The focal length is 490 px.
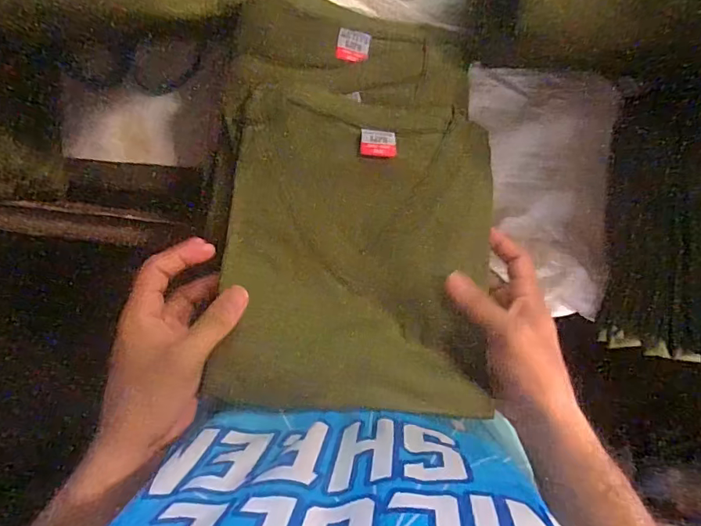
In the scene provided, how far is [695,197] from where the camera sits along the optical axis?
17.72 inches

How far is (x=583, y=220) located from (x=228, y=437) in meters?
0.447

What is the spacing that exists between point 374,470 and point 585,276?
1.240 ft

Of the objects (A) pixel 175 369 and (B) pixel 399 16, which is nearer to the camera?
(A) pixel 175 369

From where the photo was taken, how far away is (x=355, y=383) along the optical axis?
15.56 inches

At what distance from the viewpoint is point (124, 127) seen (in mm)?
531

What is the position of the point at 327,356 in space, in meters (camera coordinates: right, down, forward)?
(-0.019, 0.077, 0.401)

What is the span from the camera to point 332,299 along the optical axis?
0.413 m

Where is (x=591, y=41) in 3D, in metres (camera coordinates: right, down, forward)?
(0.247, -0.226, 0.495)

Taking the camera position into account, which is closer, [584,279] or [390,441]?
[390,441]

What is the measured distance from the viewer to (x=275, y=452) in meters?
0.323

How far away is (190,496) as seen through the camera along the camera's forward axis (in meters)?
0.275

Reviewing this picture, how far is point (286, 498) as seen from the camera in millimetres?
268

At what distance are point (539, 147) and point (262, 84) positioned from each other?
0.319m

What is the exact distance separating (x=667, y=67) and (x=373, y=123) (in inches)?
11.52

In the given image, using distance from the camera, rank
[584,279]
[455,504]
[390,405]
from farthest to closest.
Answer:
[584,279] → [390,405] → [455,504]

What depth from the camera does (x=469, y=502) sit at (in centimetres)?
26.4

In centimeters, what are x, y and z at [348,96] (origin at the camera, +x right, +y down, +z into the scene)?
(-0.2, -15.1, 44.1)

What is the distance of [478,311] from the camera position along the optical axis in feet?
1.224

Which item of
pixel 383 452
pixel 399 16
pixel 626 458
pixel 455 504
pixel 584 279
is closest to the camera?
pixel 455 504

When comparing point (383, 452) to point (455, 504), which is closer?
point (455, 504)

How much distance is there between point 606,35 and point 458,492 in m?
0.462

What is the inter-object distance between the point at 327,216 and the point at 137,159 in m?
0.255
